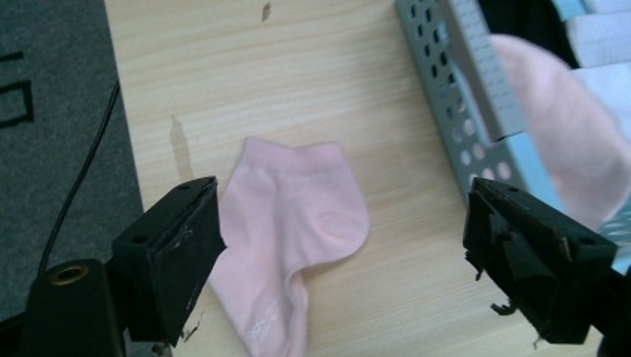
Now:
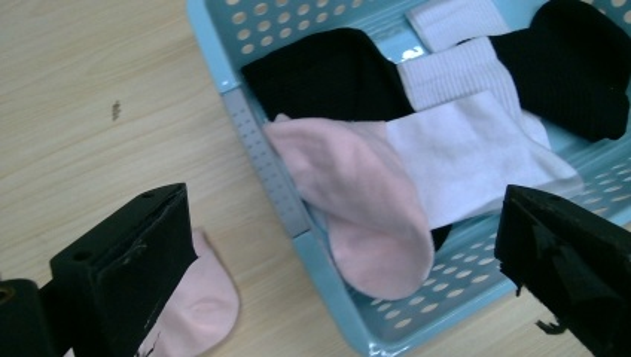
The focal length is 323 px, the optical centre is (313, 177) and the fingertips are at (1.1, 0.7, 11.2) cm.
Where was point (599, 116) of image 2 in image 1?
out of view
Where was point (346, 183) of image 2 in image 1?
[536, 108]
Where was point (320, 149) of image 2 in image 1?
[514, 69]
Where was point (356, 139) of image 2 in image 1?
[559, 64]
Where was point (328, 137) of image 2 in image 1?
[527, 56]
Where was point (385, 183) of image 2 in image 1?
[590, 109]
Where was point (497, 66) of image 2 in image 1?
out of view
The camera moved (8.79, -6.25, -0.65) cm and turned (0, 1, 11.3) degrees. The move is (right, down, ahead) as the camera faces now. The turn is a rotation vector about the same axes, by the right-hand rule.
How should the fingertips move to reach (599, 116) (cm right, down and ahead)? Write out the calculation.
Same point in image 1: out of view, so can't triangulate
Depth by eye ≈ 22.6 cm
Right of the camera ≈ 20.2 cm
Down from the camera ≈ -4.3 cm
Offset = (right, down, depth) - fingertips = (20.2, -4.3, 22.6) - (1.1, 0.7, 11.2) = (19.1, -5.0, 11.4) cm
Between the fingers? no
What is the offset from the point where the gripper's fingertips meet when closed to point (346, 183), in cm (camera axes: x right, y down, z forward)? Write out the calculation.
Same point in image 1: (536, 108)
Lens distortion: small
Without the rotation = (536, 108) rotated by (0, -1, -11.3) degrees = (510, 67)
Disparity in x = 510 - 346 = 164 px
Pixels from centre = 510 - 313 = 197 px
Depth = (focal length × move right - pixels from centre × move ahead) / disparity = (323 × 8.79 - 197 × (-0.65)) / 164 = (2839.17 - (-128.05)) / 164 = 2967.22 / 164 = 18.1 cm
Right of the camera = (x - centre x) × depth / focal length = (346 - 313) × 18.1 / 323 = 1.8 cm
Down from the camera = (y - centre y) × depth / focal length = (183 - 177) × 18.1 / 323 = 0.3 cm
Offset = (right, down, depth) - fingertips = (1.8, 0.3, 18.1) - (1.1, 0.7, 11.2) = (0.7, -0.4, 6.9) cm
Between the fingers? no
